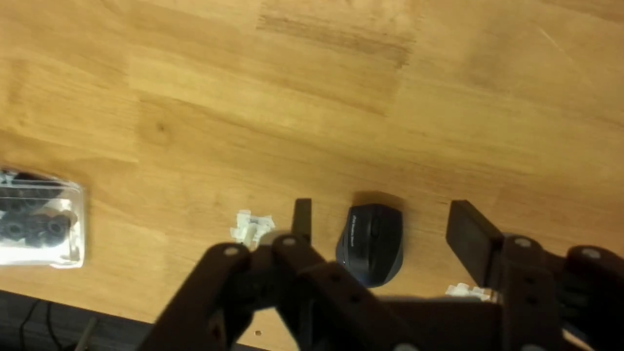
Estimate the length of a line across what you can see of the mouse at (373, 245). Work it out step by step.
Real size ≈ 6.7 cm
Endpoints: (337, 245), (403, 246)
Apparent size = sqrt((403 - 337)^2 + (246 - 245)^2) = 66 px
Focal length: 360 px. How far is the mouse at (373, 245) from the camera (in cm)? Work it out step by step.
Depth = focal length * real size / apparent size = 360 * 6.7 / 66 = 36.5 cm
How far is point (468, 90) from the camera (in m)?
0.320
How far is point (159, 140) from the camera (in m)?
0.357
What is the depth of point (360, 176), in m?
0.359
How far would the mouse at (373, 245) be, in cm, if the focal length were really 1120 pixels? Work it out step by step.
Depth = focal length * real size / apparent size = 1120 * 6.7 / 66 = 113.7 cm
